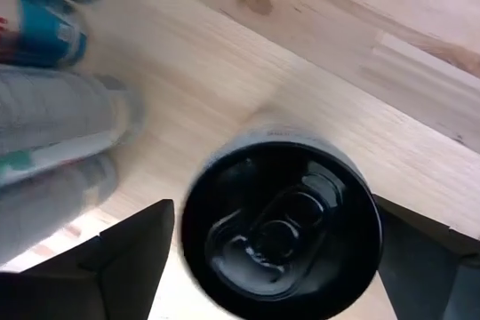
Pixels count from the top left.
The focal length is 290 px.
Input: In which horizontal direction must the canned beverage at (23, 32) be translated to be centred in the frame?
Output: right
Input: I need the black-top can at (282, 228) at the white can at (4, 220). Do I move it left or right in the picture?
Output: left
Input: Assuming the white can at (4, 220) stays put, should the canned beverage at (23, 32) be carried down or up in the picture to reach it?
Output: down
